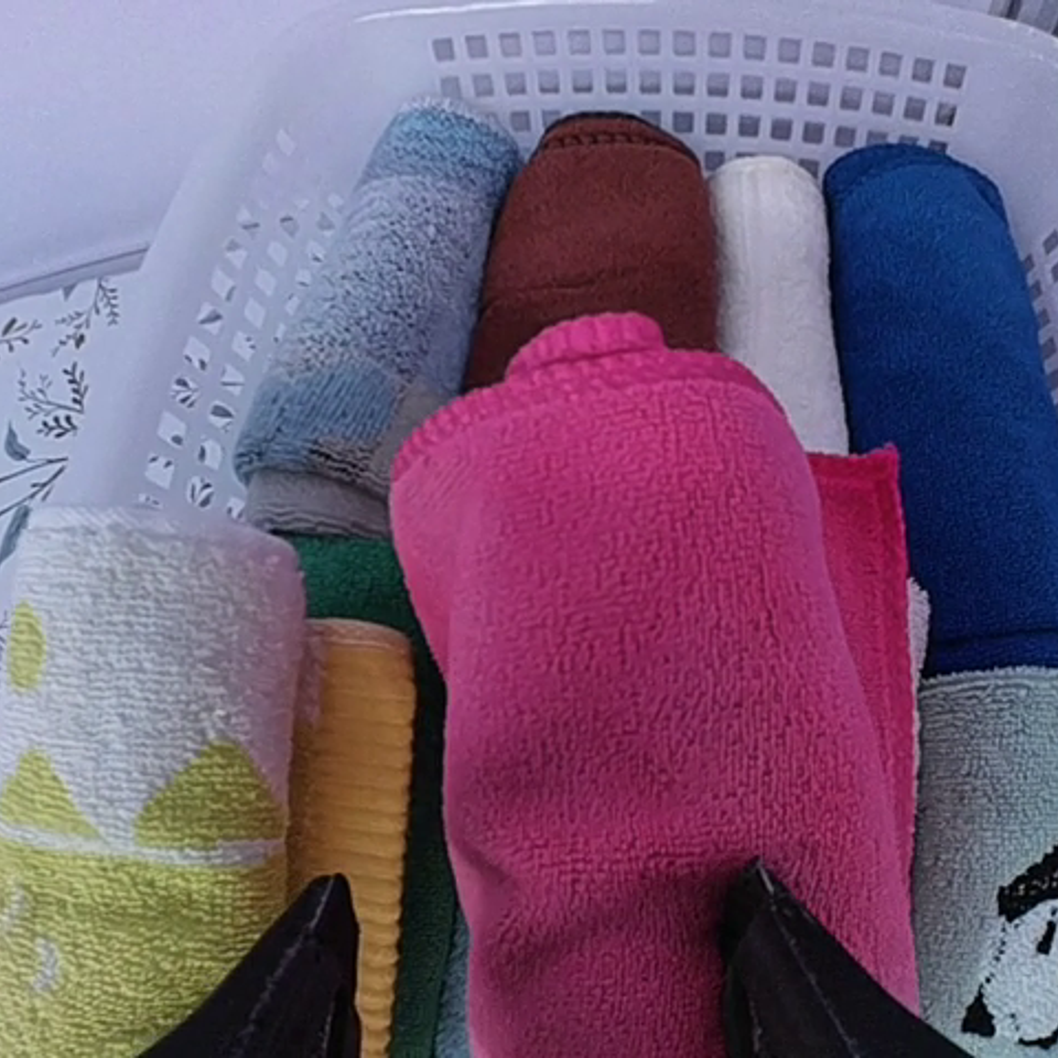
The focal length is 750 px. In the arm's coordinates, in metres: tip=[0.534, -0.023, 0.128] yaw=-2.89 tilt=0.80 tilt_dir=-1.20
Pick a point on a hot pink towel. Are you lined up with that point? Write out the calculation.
Hot pink towel: at (622, 560)
Going straight down, the gripper lands at: (540, 908)
Offset right in the image: about 0.013 m
Offset up in the image: about 0.046 m
Image right, in the arm's axes = (cos(yaw), sin(yaw)) = (cos(-2.89), sin(-2.89)) = (-0.969, -0.249)
Image up, in the arm's axes = (-sin(yaw), cos(yaw)) = (0.249, -0.969)
Move = offset right * image right + offset up * image up = 0.013 * (-0.969, -0.249) + 0.046 * (0.249, -0.969) = (-0.001, -0.048) m
Goal = tip + move = (0.534, -0.023) + (-0.001, -0.048) = (0.533, -0.071) m
Distance to move = sqrt((-0.001)^2 + (-0.048)^2) = 0.048 m
Lined up (within 0.02 m)? 0.048 >= 0.02, so no
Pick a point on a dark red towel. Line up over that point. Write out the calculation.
Dark red towel: at (607, 214)
Going straight down, the gripper lands at: (540, 908)
Offset right in the image: about 0.016 m
Offset up in the image: about 0.162 m
Image right, in the arm's axes = (cos(yaw), sin(yaw)) = (cos(-2.89), sin(-2.89)) = (-0.969, -0.249)
Image up, in the arm's axes = (-sin(yaw), cos(yaw)) = (0.249, -0.969)
Move = offset right * image right + offset up * image up = 0.016 * (-0.969, -0.249) + 0.162 * (0.249, -0.969) = (0.025, -0.161) m
Goal = tip + move = (0.534, -0.023) + (0.025, -0.161) = (0.559, -0.184) m
Distance to move = sqrt(0.025^2 + (-0.161)^2) = 0.163 m
Lined up before moving (within 0.02 m)? 0.163 >= 0.02, so no
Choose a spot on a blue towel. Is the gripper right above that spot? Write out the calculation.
Blue towel: at (935, 320)
Going straight down, the gripper lands at: (540, 908)
Offset right in the image: about 0.100 m
Offset up in the image: about 0.124 m
Image right, in the arm's axes = (cos(yaw), sin(yaw)) = (cos(-2.89), sin(-2.89)) = (-0.969, -0.249)
Image up, in the arm's axes = (-sin(yaw), cos(yaw)) = (0.249, -0.969)
Move = offset right * image right + offset up * image up = 0.100 * (-0.969, -0.249) + 0.124 * (0.249, -0.969) = (-0.066, -0.145) m
Goal = tip + move = (0.534, -0.023) + (-0.066, -0.145) = (0.468, -0.168) m
Distance to move = sqrt((-0.066)^2 + (-0.145)^2) = 0.159 m
Lined up (within 0.02 m)? 0.159 >= 0.02, so no
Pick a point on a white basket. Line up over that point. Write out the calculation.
White basket: at (807, 82)
Going straight down, the gripper lands at: (540, 908)
Offset right in the image: about 0.080 m
Offset up in the image: about 0.204 m
Image right, in the arm's axes = (cos(yaw), sin(yaw)) = (cos(-2.89), sin(-2.89)) = (-0.969, -0.249)
Image up, in the arm's axes = (-sin(yaw), cos(yaw)) = (0.249, -0.969)
Move = offset right * image right + offset up * image up = 0.080 * (-0.969, -0.249) + 0.204 * (0.249, -0.969) = (-0.027, -0.218) m
Goal = tip + move = (0.534, -0.023) + (-0.027, -0.218) = (0.507, -0.241) m
Distance to move = sqrt((-0.027)^2 + (-0.218)^2) = 0.220 m
Lined up before moving (within 0.02 m)? 0.220 >= 0.02, so no
